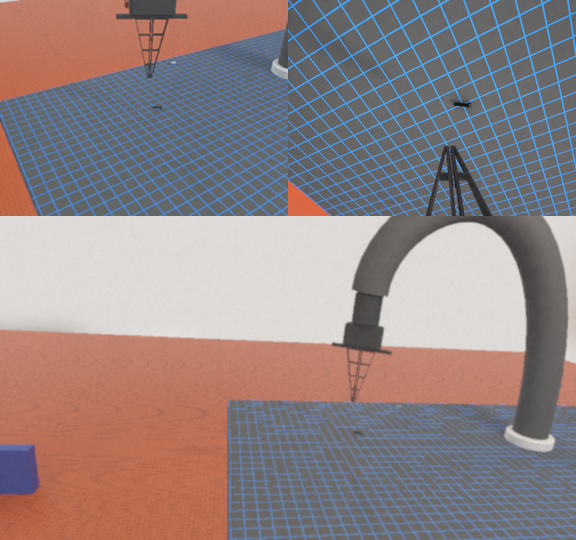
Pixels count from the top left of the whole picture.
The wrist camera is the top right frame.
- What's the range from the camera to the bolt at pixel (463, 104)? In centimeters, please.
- The z-distance from the camera to the bolt at pixel (463, 104) is 18.5 centimeters.
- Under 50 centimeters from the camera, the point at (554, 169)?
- Yes
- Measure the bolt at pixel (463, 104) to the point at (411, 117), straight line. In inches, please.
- The distance separating the bolt at pixel (463, 104) and the point at (411, 117) is roughly 2.3 inches.
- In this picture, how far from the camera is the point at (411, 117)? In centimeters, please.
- Measured from the camera, the point at (411, 117) is 20.0 centimeters away.
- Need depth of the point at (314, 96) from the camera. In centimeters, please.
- The point at (314, 96) is at a depth of 19.1 centimeters.
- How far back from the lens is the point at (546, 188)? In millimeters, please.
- The point at (546, 188) has a depth from the camera of 244 millimeters.
